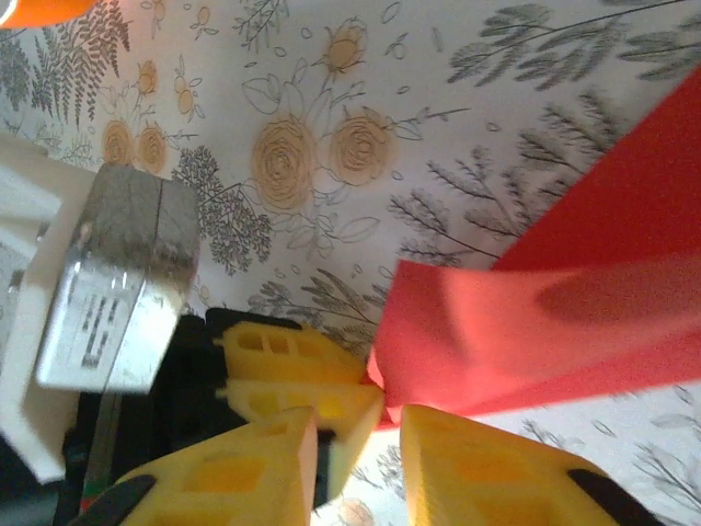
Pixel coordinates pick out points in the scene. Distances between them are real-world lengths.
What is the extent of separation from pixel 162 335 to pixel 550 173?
115 millimetres

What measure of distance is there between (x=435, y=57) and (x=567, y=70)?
0.04 meters

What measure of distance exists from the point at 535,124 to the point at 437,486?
10.9 centimetres

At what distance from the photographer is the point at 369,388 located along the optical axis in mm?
164

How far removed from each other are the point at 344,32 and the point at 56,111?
0.27 meters

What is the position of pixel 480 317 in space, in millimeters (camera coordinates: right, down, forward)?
(40, 17, 136)

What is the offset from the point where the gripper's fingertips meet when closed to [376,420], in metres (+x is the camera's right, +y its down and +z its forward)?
(0.007, 0.023, 0.067)

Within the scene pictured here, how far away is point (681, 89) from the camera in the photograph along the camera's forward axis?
0.350 feet

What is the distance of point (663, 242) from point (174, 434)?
5.56 inches

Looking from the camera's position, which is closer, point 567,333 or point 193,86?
point 567,333

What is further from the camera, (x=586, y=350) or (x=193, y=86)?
(x=193, y=86)

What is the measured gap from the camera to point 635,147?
113mm

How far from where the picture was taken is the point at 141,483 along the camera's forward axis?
0.200 ft

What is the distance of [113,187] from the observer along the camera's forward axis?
3.72 inches

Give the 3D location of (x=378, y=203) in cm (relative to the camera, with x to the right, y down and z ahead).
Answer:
(0.9, -2.3, 16.4)

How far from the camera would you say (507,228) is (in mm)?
137

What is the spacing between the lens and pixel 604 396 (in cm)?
12.7

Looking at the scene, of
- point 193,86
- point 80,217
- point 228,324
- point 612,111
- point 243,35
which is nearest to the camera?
point 80,217

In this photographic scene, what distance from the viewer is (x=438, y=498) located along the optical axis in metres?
0.06

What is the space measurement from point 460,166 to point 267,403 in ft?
0.33

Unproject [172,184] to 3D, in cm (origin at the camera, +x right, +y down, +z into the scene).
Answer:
(-4.6, -2.0, 10.8)

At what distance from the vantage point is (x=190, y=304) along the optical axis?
0.814 ft

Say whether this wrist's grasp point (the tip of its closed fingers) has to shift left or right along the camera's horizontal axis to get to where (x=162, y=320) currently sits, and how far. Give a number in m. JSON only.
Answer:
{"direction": "left", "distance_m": 0.043}

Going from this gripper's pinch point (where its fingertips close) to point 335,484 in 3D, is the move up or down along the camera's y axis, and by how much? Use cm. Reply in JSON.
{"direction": "down", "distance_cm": 3.5}

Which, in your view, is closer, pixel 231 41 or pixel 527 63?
pixel 527 63

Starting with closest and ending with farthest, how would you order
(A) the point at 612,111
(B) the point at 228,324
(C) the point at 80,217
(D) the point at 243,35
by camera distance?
1. (C) the point at 80,217
2. (A) the point at 612,111
3. (B) the point at 228,324
4. (D) the point at 243,35

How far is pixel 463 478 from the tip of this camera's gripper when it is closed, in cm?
2.9
